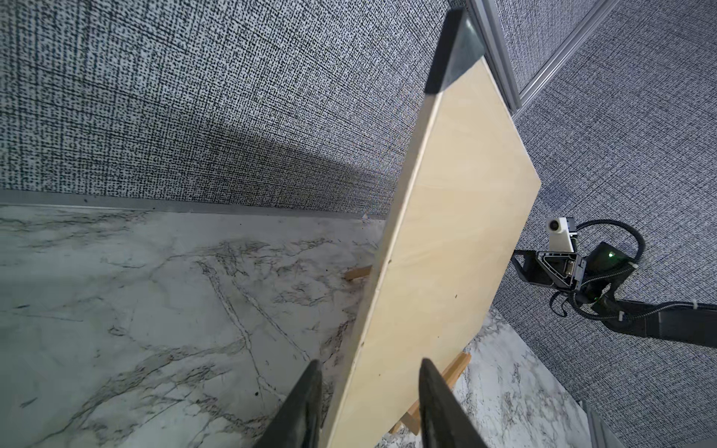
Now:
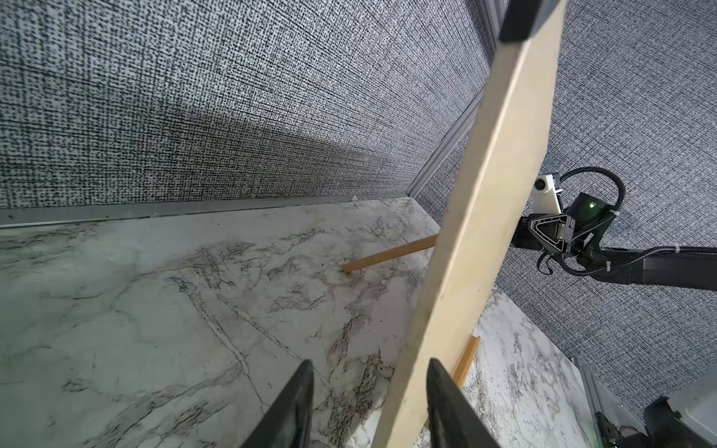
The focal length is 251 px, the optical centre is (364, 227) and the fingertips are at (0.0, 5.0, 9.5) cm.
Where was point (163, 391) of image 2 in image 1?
[180, 348]
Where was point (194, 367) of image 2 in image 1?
[207, 335]
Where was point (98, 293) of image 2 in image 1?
[141, 265]
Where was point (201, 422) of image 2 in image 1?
[207, 380]
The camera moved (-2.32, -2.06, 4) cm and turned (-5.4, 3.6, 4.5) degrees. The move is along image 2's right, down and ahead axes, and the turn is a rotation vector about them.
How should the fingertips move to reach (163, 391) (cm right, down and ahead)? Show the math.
Match in image 1: (180, 348)
Lens distortion: small
Without the rotation = (180, 348) rotated by (5.4, -3.6, -4.5) degrees = (173, 339)
Disparity in y = 339 - 391 = -52 px
Pixels from centre = 339 - 227 = 112 px
Depth = (focal length · move down - pixels from centre · move ahead) / disparity = (251 · (-2.06) - 112 · 4) / (-52) = (-517.06 - 448) / (-52) = -965.06 / (-52) = 18.6 cm
Right of the camera ≈ -15.1 cm
Down from the camera ≈ 11.4 cm
From the fingertips = (right, down, depth) - fingertips = (-15.1, 11.4, 18.6) - (0.0, 5.0, 9.5) = (-15.1, 6.4, 9.1) cm
Between the fingers? no
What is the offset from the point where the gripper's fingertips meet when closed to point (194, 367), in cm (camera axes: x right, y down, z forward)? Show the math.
Match in image 1: (207, 335)
Lens distortion: small
Without the rotation = (207, 335) rotated by (5.4, -3.6, -4.5) degrees = (199, 324)
Disparity in y = 324 - 367 = -43 px
Pixels from centre = 324 - 227 = 97 px
Depth = (focal length · move down - pixels from centre · move ahead) / disparity = (251 · (-2.06) - 97 · 4) / (-43) = (-517.06 - 388) / (-43) = -905.06 / (-43) = 21.0 cm
Right of the camera ≈ -14.3 cm
Down from the camera ≈ 11.0 cm
From the fingertips = (right, down, depth) - fingertips = (-14.3, 11.0, 21.0) - (0.0, 5.0, 9.5) = (-14.3, 6.0, 11.5) cm
Between the fingers? no
